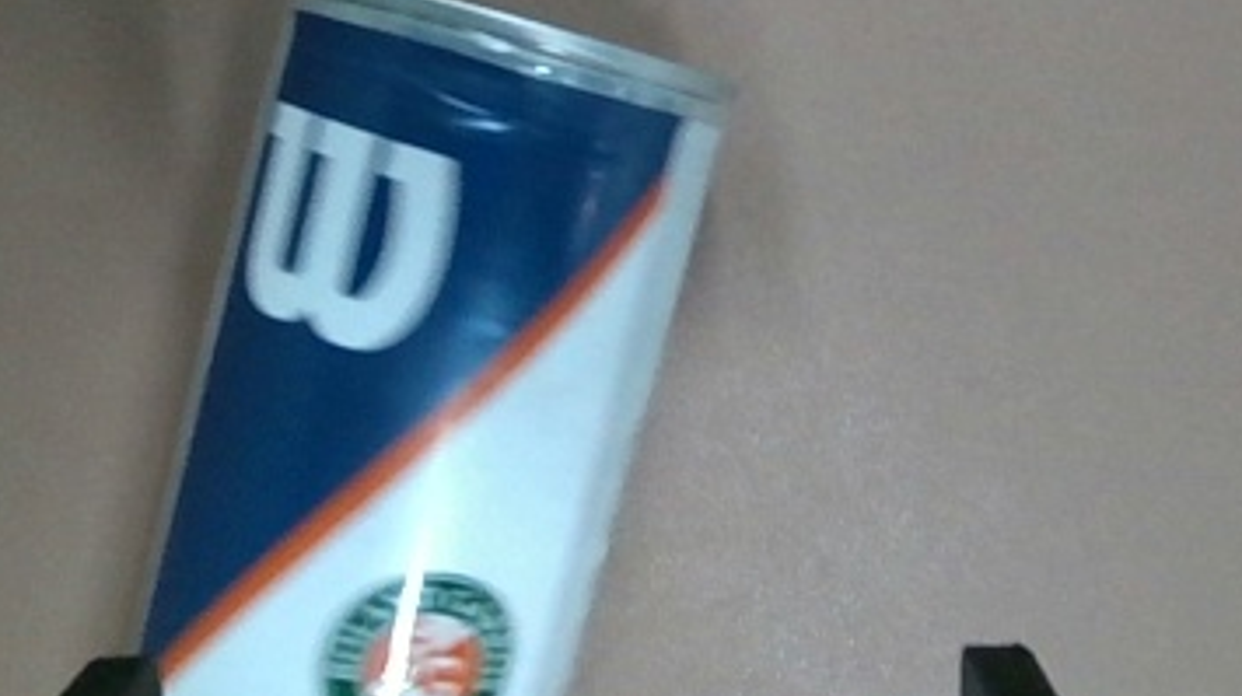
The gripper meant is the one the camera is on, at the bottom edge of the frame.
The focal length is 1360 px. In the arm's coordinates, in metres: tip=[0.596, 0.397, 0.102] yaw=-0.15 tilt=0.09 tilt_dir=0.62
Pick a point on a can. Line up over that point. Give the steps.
Can: at (442, 505)
Going straight down, the gripper lands at: (565, 585)
Gap right in the picture: about -0.017 m
Gap up in the picture: about 0.015 m
Picture right, in the arm's axes = (cos(yaw), sin(yaw)) = (cos(-0.15), sin(-0.15)) = (0.989, -0.149)
Picture up, in the arm's axes = (-sin(yaw), cos(yaw)) = (0.149, 0.989)
Move = gap right * picture right + gap up * picture up = -0.017 * (0.989, -0.149) + 0.015 * (0.149, 0.989) = (-0.015, 0.017) m
New position = tip + move = (0.596, 0.397) + (-0.015, 0.017) = (0.581, 0.414) m
Length of the move = sqrt((-0.015)^2 + 0.017^2) = 0.023 m
Lined up already (within 0.02 m)? 0.023 >= 0.02, so no
